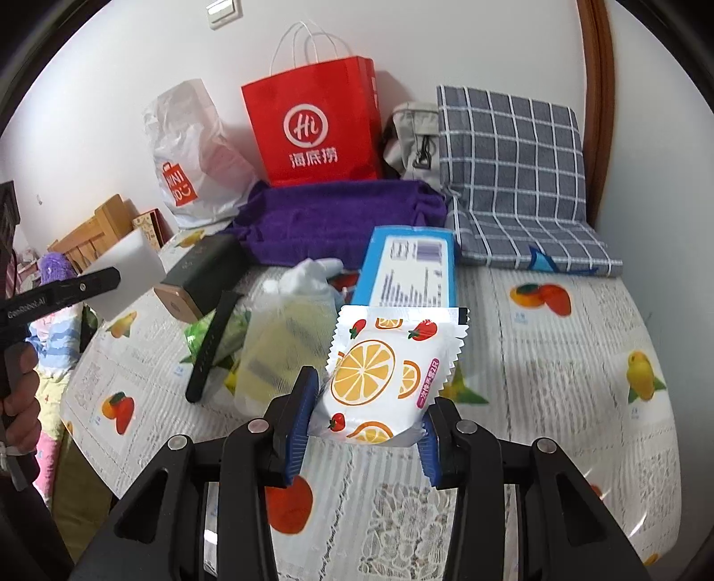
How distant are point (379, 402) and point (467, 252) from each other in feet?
0.86

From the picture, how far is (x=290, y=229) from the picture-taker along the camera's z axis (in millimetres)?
437

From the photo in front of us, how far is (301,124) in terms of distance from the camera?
409 millimetres

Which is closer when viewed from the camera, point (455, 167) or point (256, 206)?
point (455, 167)

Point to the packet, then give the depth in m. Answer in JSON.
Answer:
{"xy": [384, 376], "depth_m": 0.098}

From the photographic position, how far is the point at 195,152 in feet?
1.27

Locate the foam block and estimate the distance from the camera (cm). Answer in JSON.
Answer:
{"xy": [130, 277], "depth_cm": 16.9}

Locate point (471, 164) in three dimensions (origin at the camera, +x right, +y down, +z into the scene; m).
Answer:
(0.164, -0.209, 0.352)

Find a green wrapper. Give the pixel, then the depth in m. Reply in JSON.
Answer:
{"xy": [196, 333], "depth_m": 0.269}

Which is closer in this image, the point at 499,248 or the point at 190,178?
the point at 499,248

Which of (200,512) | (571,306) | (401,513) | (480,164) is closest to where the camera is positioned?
(200,512)

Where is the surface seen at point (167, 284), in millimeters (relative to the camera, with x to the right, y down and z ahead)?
(-250, -25, 288)

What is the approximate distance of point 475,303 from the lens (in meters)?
0.28

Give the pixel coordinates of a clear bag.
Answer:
(286,349)

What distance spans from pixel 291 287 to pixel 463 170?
12.17 inches

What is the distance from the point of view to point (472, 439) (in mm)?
68

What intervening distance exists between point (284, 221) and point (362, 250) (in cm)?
21.0

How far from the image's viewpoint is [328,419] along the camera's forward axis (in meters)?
0.09

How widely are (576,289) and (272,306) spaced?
353mm

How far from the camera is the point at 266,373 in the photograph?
0.644ft

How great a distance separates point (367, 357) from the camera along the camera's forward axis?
0.346ft
